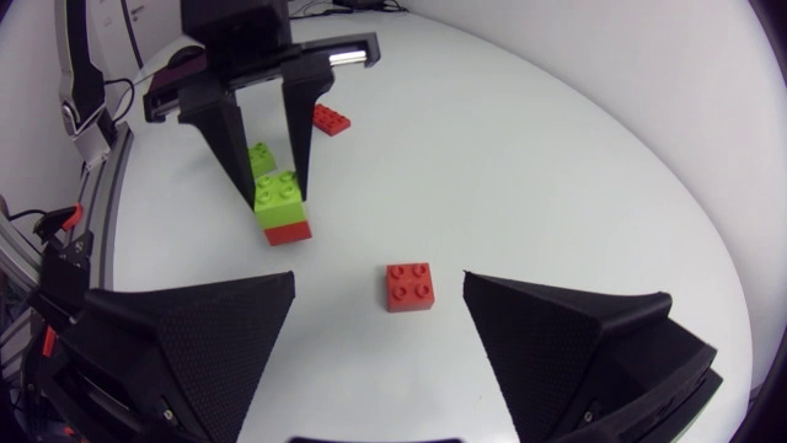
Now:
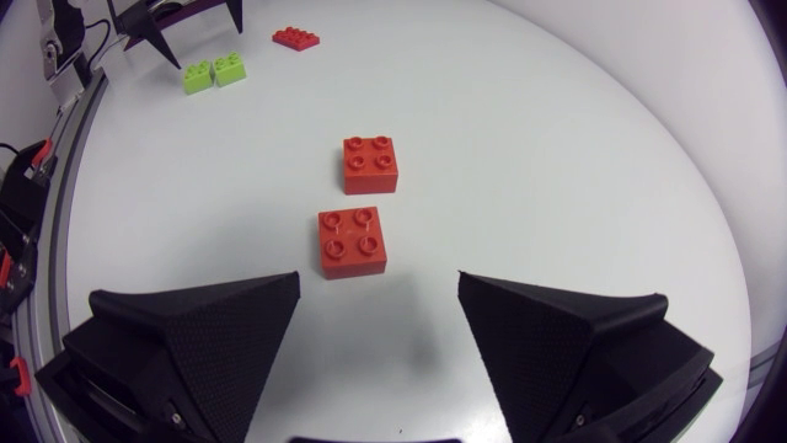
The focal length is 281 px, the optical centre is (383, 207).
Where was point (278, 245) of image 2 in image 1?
[334, 357]
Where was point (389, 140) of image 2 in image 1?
[427, 268]
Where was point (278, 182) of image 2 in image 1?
[328, 298]
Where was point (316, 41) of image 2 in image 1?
[347, 124]
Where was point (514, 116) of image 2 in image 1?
[536, 211]
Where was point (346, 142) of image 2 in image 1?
[389, 268]
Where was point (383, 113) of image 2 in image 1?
[418, 222]
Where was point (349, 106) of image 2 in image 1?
[386, 213]
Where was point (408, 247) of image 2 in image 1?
[441, 358]
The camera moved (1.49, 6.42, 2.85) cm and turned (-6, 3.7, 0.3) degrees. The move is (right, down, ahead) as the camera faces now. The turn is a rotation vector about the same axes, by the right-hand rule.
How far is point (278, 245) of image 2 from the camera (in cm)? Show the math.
Match in image 1: (334, 357)
Lens distortion: too large to triangulate
Depth by eye ≈ 15.3 cm
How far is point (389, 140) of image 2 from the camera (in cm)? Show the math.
Match in image 1: (427, 268)
Lens distortion: small
With the camera's turn undone = (427, 268) rotated by (6, -3.7, -0.3) degrees = (408, 237)
Shift in y = 237 - 140 = 97 px
Pixels from centre = 237 - 207 = 30 px
Depth = (focal length * move down - pixels from centre * move ahead) / shift = (281 * 6.42 - 30 * 2.85) / 97 = (1804.02 - 85.5) / 97 = 1718.52 / 97 = 17.7 cm
